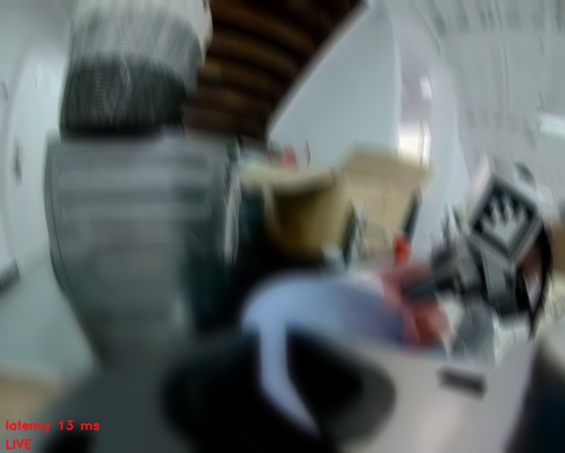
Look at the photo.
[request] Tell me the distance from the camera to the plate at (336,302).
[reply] Somewhere near 26.5 cm.
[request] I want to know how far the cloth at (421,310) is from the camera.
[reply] Around 19.4 cm.
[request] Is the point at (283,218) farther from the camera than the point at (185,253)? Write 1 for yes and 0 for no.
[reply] 1
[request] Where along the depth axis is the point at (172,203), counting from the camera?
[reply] I'd estimate 40.8 cm.
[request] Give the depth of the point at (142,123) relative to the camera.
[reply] Close to 29.0 cm.
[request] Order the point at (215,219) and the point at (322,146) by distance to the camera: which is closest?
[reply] It's the point at (215,219).
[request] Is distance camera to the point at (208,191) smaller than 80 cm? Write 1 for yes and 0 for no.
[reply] 1
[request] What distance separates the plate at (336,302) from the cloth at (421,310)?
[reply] My estimate is 13.1 cm.
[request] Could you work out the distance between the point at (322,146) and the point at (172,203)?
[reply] I get 141.7 cm.
